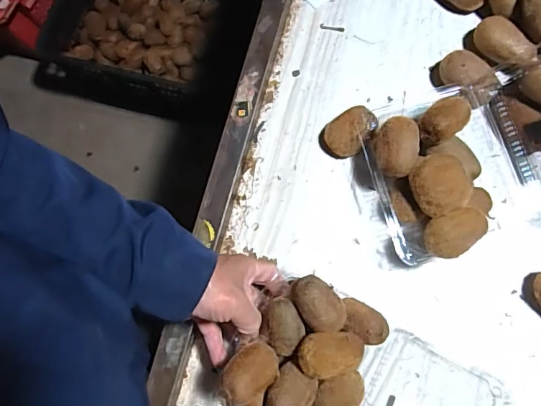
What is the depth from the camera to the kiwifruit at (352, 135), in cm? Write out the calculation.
Opposite edges: (363, 105), (331, 156)
Real span parallel to the image plane ≈ 6.9 cm
Apparent span = sqrt((363 - 331)^2 + (156 - 105)^2) = 60 px
Focal length ≈ 450 px
Depth = focal length * real span / apparent span = 450 * 6.9 / 60 = 51.8 cm
